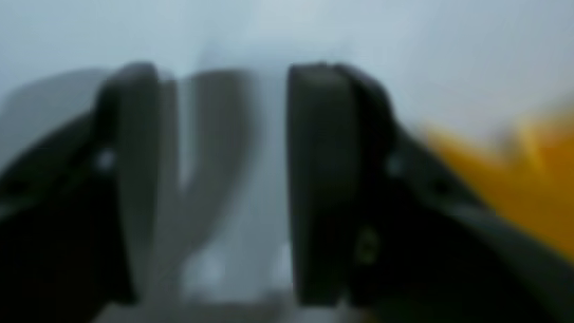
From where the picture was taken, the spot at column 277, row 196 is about 0.154 meters away.
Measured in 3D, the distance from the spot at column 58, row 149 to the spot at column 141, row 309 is 0.078 meters.
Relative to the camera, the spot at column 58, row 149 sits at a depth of 0.089 meters.
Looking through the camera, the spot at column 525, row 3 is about 0.152 meters away.
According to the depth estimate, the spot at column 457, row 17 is 0.149 meters from the camera.
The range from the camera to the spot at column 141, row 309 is 0.155 meters.
